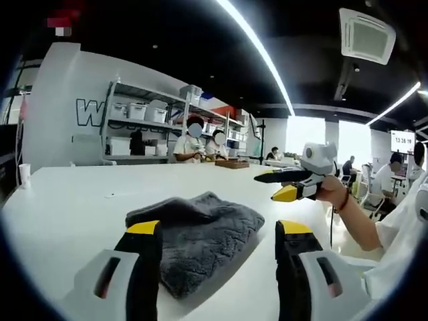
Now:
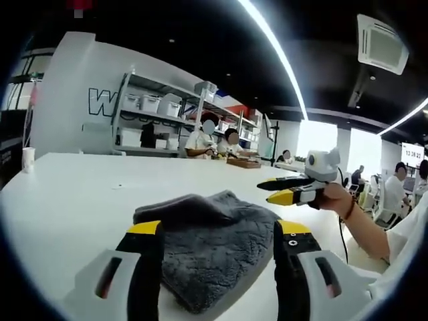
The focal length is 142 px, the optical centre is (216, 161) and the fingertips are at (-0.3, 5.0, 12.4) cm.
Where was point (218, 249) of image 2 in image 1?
[196, 243]
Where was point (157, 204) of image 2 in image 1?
[145, 207]
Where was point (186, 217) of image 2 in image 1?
[169, 217]
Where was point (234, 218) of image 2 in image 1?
[213, 216]
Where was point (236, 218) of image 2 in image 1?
[215, 216]
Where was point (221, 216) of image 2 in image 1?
[200, 215]
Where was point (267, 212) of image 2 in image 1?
[245, 210]
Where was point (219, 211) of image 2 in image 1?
[198, 211]
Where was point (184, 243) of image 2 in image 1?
[168, 240]
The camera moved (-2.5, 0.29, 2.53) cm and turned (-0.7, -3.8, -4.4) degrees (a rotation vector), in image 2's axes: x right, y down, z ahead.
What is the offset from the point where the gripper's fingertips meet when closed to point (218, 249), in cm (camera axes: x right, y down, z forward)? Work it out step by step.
In image 1: (196, 243)
Lens distortion: too large to triangulate
Depth by eye ≈ 13.6 cm
Right of the camera ≈ 0.2 cm
Down from the camera ≈ 9.9 cm
Offset = (right, down, depth) - fingertips = (0.2, 9.9, 13.6) - (-0.3, 5.0, 12.4) = (0.5, 4.9, 1.2) cm
Would the fingertips close on that exact spot? no
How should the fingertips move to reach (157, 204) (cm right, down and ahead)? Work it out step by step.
In image 1: (145, 207)
Lens distortion: too large to triangulate
Depth by eye ≈ 17.6 cm
Right of the camera ≈ -8.1 cm
Down from the camera ≈ 5.9 cm
Offset = (right, down, depth) - fingertips = (-8.1, 5.9, 17.6) - (-0.3, 5.0, 12.4) = (-7.8, 0.9, 5.2) cm
Would the fingertips close on that exact spot? no
